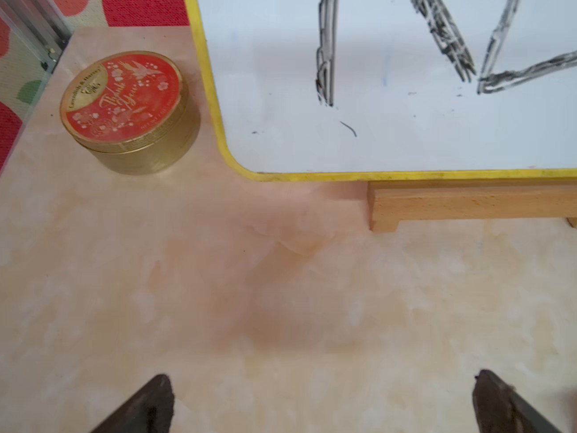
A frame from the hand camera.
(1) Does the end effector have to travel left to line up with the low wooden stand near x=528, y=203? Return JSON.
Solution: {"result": false}
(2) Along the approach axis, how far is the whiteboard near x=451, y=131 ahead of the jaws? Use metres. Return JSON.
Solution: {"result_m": 0.116}
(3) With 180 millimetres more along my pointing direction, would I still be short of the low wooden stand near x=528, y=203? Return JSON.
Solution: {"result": false}
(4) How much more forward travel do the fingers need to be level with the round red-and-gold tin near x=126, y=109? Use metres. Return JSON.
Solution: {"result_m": 0.186}
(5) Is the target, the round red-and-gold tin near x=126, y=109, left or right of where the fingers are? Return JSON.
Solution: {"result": "left"}
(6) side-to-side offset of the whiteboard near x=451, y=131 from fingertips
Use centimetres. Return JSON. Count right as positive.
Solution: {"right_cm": 7.8}
